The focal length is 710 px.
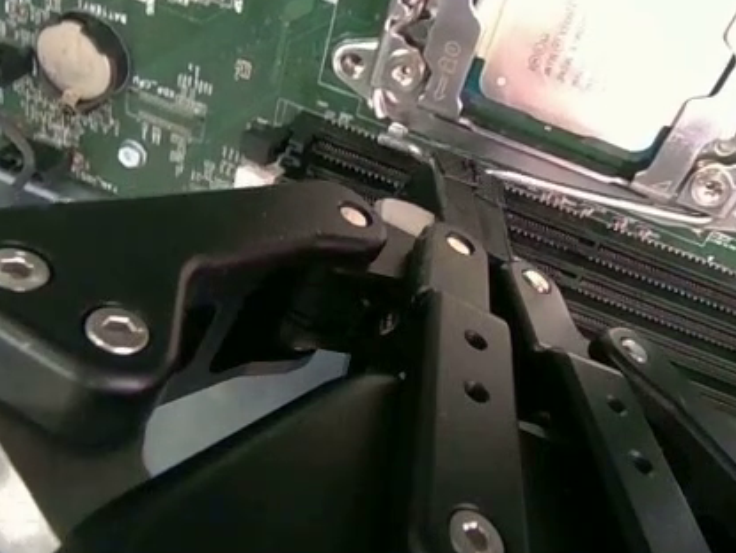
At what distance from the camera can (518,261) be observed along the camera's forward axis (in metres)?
0.128

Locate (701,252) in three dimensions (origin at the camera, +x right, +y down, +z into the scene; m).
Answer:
(0.077, -0.005, 0.159)

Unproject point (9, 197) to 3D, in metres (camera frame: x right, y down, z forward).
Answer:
(-0.096, -0.021, 0.192)

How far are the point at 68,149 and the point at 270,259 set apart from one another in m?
0.127

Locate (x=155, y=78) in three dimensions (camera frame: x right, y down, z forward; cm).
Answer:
(-5.3, -4.9, 17.4)

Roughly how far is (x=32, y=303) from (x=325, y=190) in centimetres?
5.3

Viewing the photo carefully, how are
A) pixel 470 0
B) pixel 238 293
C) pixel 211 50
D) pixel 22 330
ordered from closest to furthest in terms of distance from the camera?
pixel 22 330
pixel 238 293
pixel 470 0
pixel 211 50

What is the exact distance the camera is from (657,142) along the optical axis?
141 millimetres

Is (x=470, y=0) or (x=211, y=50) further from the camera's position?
(x=211, y=50)

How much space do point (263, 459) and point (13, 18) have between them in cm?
15.5

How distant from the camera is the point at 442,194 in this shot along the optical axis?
5.36 inches

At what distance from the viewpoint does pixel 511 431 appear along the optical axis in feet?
0.259

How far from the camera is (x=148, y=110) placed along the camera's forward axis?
7.11 inches

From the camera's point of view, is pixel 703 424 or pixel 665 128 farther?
pixel 665 128

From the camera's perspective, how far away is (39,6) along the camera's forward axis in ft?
0.563

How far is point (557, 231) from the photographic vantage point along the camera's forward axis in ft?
0.539

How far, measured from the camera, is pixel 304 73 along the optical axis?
162mm

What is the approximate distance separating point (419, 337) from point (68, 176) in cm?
14.7

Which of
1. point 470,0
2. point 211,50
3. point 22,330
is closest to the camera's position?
point 22,330

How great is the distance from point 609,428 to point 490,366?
1.7 centimetres

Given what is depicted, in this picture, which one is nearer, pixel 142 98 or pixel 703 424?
pixel 703 424

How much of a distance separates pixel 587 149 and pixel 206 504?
11.5cm

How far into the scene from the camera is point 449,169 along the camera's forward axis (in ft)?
0.488
